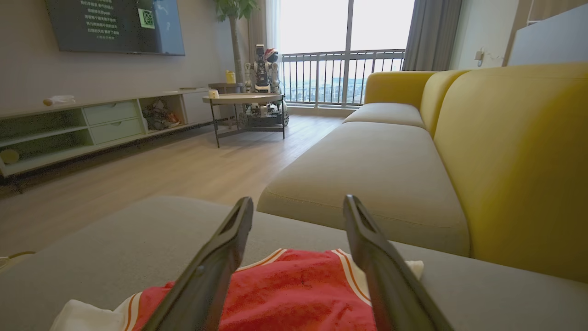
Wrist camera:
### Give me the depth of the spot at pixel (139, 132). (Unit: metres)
Its depth is about 2.107 metres.

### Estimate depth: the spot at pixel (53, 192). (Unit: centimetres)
Around 145.9 centimetres.

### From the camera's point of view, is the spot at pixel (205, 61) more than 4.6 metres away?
no

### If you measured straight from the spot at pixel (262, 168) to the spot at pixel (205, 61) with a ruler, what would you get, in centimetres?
My estimate is 222.6 centimetres.

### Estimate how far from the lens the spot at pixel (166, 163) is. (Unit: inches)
Roughly 75.4 inches from the viewpoint.

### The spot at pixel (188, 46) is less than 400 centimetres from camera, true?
yes

